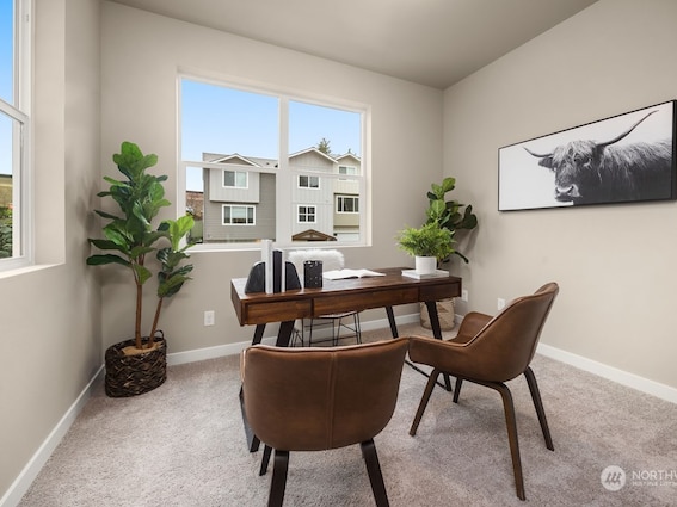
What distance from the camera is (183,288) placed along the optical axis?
2.68 m

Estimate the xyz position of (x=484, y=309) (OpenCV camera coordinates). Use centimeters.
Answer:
(162, 62, 342)

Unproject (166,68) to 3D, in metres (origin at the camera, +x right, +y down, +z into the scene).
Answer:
(-1.41, -1.53, 2.59)

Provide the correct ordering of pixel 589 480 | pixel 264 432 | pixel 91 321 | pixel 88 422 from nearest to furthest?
1. pixel 264 432
2. pixel 589 480
3. pixel 88 422
4. pixel 91 321

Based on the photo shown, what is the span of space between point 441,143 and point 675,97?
2147 millimetres

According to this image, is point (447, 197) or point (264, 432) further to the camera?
point (447, 197)

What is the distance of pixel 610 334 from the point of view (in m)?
2.36

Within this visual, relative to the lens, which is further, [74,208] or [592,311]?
[592,311]

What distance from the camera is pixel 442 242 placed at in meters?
2.10

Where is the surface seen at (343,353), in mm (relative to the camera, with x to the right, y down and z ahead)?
(15, 288, 892)

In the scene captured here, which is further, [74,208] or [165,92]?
[165,92]

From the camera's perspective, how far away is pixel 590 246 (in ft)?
8.08

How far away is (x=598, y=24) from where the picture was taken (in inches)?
92.6

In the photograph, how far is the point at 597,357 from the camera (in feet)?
8.03

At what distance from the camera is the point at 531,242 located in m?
2.91

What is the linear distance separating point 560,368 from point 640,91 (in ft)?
7.07

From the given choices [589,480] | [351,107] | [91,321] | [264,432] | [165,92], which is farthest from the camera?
[351,107]

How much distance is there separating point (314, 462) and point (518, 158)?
3047 mm

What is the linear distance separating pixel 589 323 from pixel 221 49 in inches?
154

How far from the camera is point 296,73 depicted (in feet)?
10.1

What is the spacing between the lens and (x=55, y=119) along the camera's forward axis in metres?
1.71

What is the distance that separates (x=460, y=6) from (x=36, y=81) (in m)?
2.85

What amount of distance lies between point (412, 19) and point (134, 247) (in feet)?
9.21
